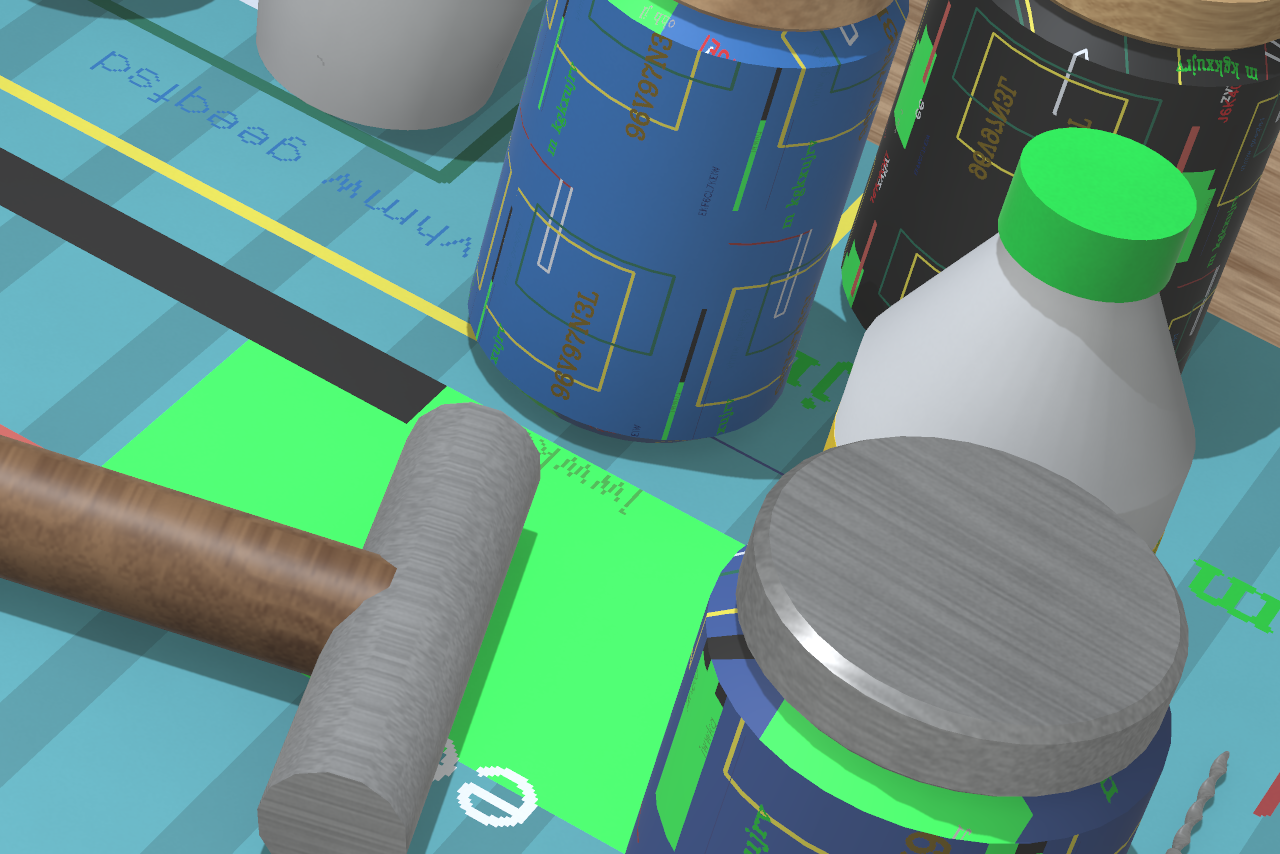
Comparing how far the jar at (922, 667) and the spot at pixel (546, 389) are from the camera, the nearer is the jar at (922, 667).
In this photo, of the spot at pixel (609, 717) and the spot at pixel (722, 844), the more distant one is the spot at pixel (609, 717).
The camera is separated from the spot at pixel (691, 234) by 826 mm.
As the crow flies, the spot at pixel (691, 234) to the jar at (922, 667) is 200 mm.
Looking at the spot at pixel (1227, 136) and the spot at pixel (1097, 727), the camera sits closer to the spot at pixel (1097, 727).
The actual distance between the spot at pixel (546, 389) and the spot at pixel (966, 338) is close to 167 mm.
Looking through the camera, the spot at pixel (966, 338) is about 707 mm away.
